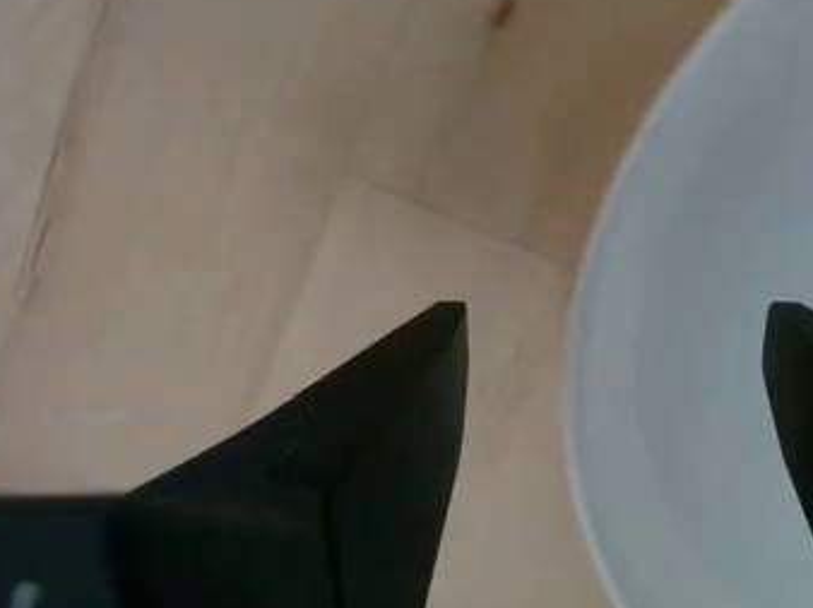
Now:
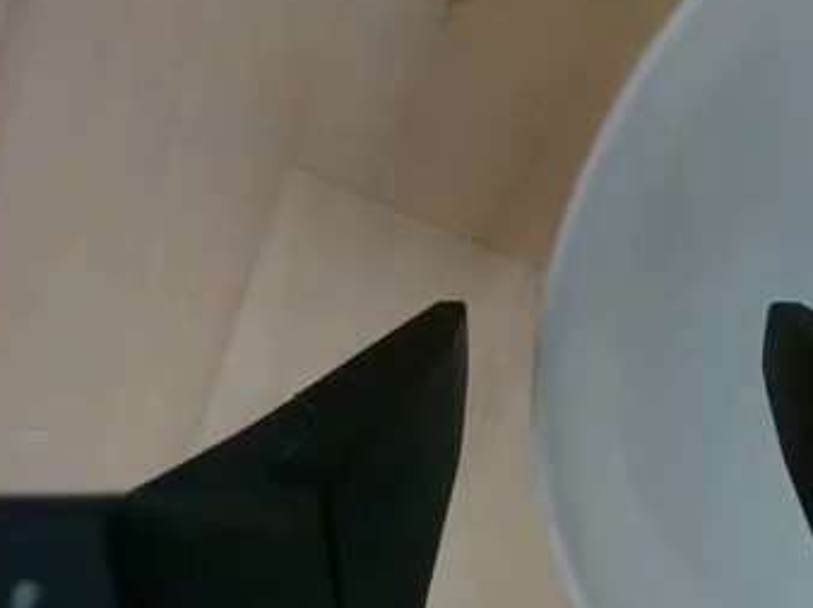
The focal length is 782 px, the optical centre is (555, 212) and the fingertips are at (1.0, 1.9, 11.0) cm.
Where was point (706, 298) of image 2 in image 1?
[718, 298]
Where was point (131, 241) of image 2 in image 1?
[196, 243]
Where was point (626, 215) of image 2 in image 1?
[648, 222]
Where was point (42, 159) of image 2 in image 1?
[120, 167]
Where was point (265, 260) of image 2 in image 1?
[318, 261]
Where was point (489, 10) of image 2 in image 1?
[527, 37]
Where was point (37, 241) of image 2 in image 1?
[112, 241]
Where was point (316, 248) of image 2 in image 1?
[365, 250]
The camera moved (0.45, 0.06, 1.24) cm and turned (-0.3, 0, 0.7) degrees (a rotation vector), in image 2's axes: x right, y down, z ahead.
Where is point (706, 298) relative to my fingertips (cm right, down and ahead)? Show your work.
In image 1: (718, 298)
Lens distortion: small
Without the rotation = (718, 298) rotated by (0.3, 0, -0.7) degrees = (719, 292)
Disparity in x = 719 - 706 = 13 px
Pixels from centre = 719 - 555 = 164 px
Depth = (focal length × move right - pixels from centre × move ahead) / disparity = (782 × 0.45 - 164 × 1.24) / 13 = (351.9 - 203.36) / 13 = 148.54 / 13 = 11.4 cm
Right of the camera = (x - centre x) × depth / focal length = (706 - 555) × 11.4 / 782 = 2.2 cm
Down from the camera = (y - centre y) × depth / focal length = (298 - 212) × 11.4 / 782 = 1.3 cm
Offset = (right, down, depth) - fingertips = (2.2, 1.3, 11.4) - (1.0, 1.9, 11.0) = (1.2, -0.6, 0.4) cm
Between the fingers? maybe
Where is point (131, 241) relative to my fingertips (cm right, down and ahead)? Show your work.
In image 1: (196, 243)
Lens distortion: small
Without the rotation = (196, 243) rotated by (0.3, 0, -0.7) degrees = (196, 243)
Disparity in x = 196 - 131 = 65 px
Pixels from centre = 196 - 555 = -359 px
Depth = (focal length × move right - pixels from centre × move ahead) / disparity = (782 × 0.45 - (-359) × 1.24) / 65 = (351.9 - (-445.16)) / 65 = 797.06 / 65 = 12.3 cm
Right of the camera = (x - centre x) × depth / focal length = (131 - 555) × 12.3 / 782 = -6.7 cm
Down from the camera = (y - centre y) × depth / focal length = (241 - 212) × 12.3 / 782 = 0.5 cm
Offset = (right, down, depth) - fingertips = (-6.7, 0.5, 12.3) - (1.0, 1.9, 11.0) = (-7.7, -1.4, 1.3) cm
Between the fingers? no
